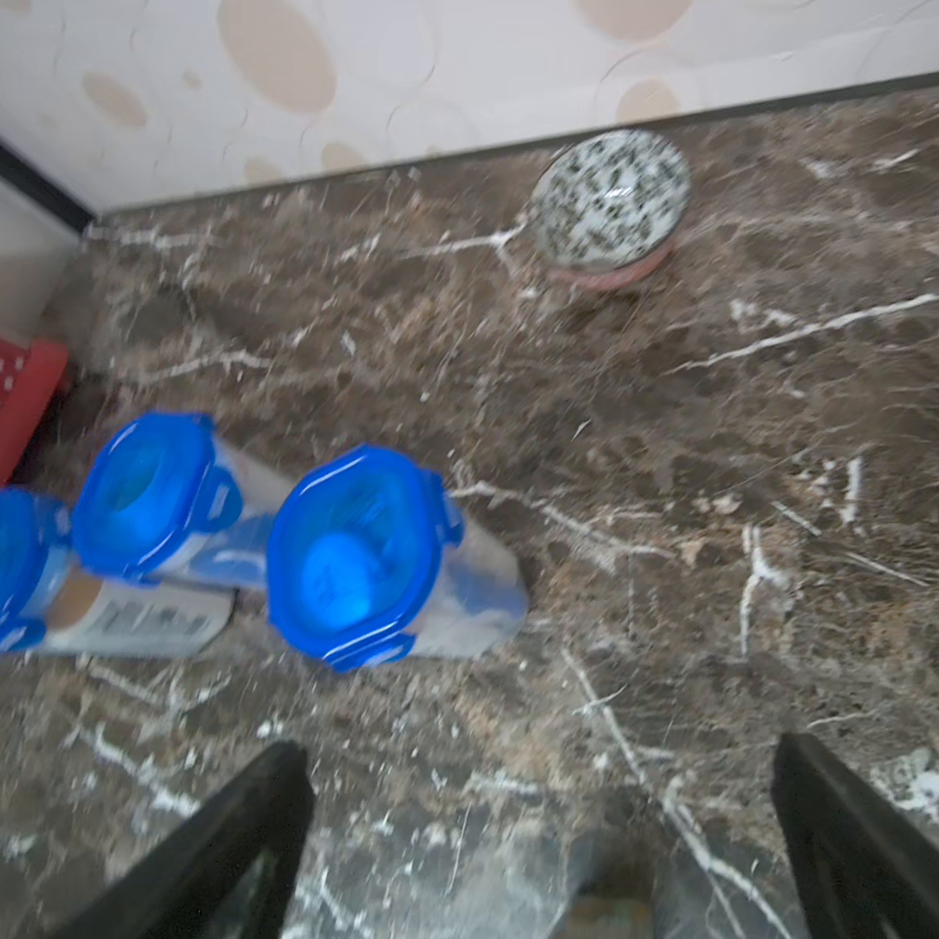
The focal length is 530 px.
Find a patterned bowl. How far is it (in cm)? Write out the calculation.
Pixel: (609, 200)
Opposite edges: (579, 285), (633, 129)
Span in pixels = sqrt((633 - 579)^2 + (285 - 129)^2) = 165 px
Real span: about 12.3 cm
Distance = focal length * real span / span in pixels = 530 * 12.3 / 165 = 39.5 cm
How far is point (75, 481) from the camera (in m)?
0.517
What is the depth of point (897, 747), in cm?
26.5
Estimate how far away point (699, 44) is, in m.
0.430
